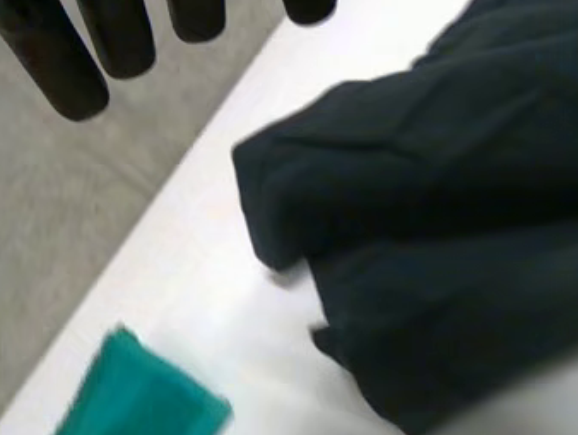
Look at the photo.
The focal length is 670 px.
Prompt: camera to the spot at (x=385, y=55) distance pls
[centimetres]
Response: 49.6 centimetres

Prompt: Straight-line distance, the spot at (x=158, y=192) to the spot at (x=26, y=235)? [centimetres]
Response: 13.0 centimetres

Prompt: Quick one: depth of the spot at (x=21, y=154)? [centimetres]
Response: 59.4 centimetres

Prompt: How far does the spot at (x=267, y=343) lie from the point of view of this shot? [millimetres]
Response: 363 millimetres

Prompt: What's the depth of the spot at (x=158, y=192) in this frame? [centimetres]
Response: 66.7 centimetres

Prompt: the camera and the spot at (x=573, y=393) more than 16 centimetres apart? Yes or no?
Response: yes

